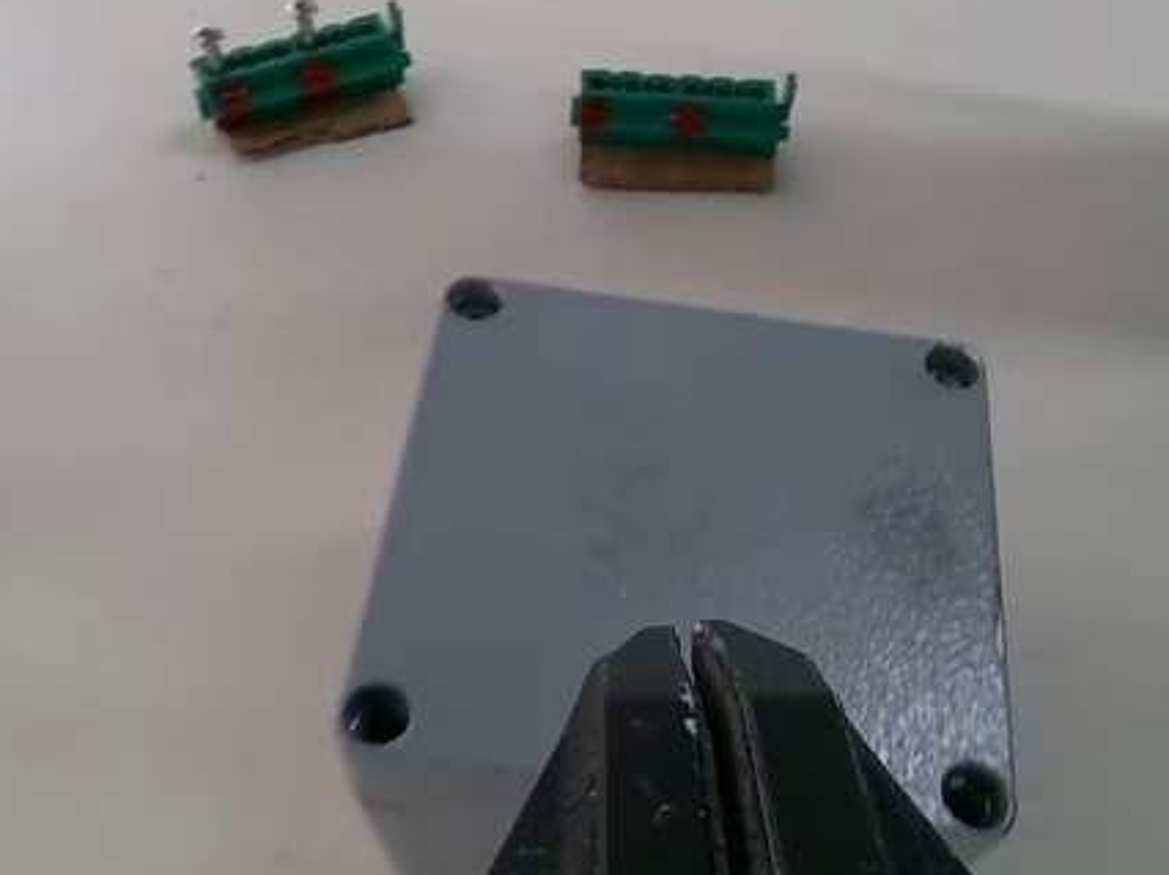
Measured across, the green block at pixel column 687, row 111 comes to 1.5 centimetres.
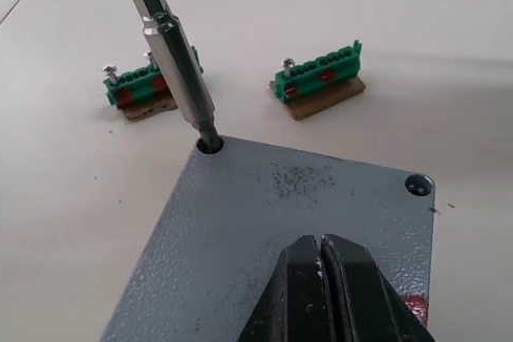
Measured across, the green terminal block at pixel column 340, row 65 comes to 1.4 centimetres.
